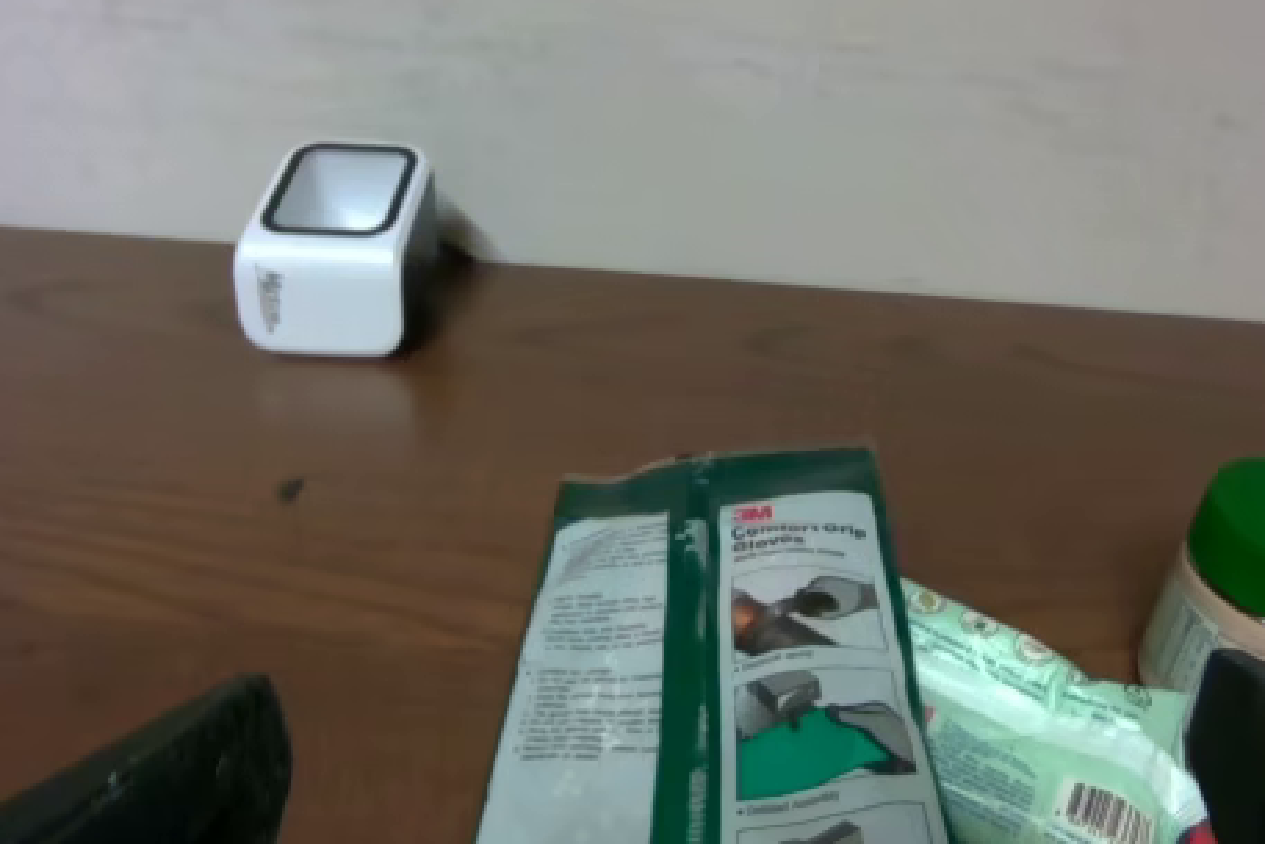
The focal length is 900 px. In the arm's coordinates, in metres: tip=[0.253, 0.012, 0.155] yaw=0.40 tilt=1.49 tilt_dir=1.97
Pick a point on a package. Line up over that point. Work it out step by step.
Package: pixel (715, 776)
Spot straight below the gripper: below the picture
Error right in the picture ≈ 0.004 m
Error up in the picture ≈ 0.107 m
Picture right, in the arm's axes = (cos(yaw), sin(yaw)) = (cos(0.40), sin(0.40)) = (0.921, 0.389)
Picture up, in the arm's axes = (-sin(yaw), cos(yaw)) = (-0.389, 0.921)
Move = error right * picture right + error up * picture up = 0.004 * (0.921, 0.389) + 0.107 * (-0.389, 0.921) = (-0.038, 0.100) m
Goal = tip + move = (0.253, 0.012) + (-0.038, 0.100) = (0.215, 0.112) m
Distance to move = sqrt((-0.038)^2 + 0.100^2) = 0.107 m
Lined up before moving (within 0.02 m)? 0.107 >= 0.02, so no
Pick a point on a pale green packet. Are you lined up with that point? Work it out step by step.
Pale green packet: pixel (1072, 801)
Spot straight below the gripper: below the picture
Error right in the picture ≈ 0.105 m
Error up in the picture ≈ 0.103 m
Picture right, in the arm's axes = (cos(yaw), sin(yaw)) = (cos(0.40), sin(0.40)) = (0.921, 0.389)
Picture up, in the arm's axes = (-sin(yaw), cos(yaw)) = (-0.389, 0.921)
Move = error right * picture right + error up * picture up = 0.105 * (0.921, 0.389) + 0.103 * (-0.389, 0.921) = (0.057, 0.136) m
Goal = tip + move = (0.253, 0.012) + (0.057, 0.136) = (0.310, 0.148) m
Distance to move = sqrt(0.057^2 + 0.136^2) = 0.147 m
Lined up (within 0.02 m)? 0.147 >= 0.02, so no
